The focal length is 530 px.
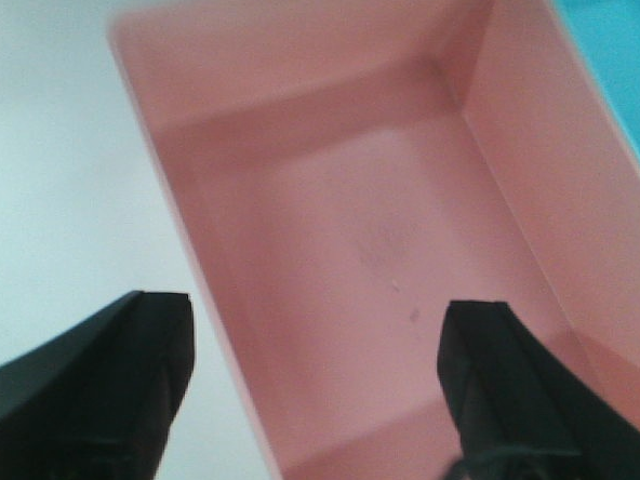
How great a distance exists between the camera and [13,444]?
6.4 cm

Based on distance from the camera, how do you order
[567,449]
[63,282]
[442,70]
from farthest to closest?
1. [442,70]
2. [63,282]
3. [567,449]

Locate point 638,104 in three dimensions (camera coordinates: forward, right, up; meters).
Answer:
(0.421, 0.247, 0.106)

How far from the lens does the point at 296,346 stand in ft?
1.076

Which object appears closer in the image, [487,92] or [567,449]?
[567,449]

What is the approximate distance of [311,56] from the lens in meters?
0.340

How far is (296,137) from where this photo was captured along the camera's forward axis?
14.26 inches

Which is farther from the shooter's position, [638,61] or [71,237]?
[638,61]

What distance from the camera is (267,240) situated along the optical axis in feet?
1.127

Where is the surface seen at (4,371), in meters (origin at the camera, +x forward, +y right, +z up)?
(0.078, -0.045, -0.019)

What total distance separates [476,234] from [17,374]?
333mm

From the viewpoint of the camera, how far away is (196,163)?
13.80 inches

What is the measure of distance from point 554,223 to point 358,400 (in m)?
0.166

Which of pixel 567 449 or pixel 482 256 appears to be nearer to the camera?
pixel 567 449

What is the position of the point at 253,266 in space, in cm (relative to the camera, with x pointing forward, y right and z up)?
(33.8, -4.2, -1.7)

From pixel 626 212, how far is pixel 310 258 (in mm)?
179

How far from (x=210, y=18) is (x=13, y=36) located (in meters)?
0.175

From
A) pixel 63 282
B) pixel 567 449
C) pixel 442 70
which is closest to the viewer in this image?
pixel 567 449

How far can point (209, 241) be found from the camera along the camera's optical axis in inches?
13.39

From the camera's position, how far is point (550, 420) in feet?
0.259

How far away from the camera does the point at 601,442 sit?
73 mm

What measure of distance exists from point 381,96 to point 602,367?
9.04 inches

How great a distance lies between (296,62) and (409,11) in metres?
0.076
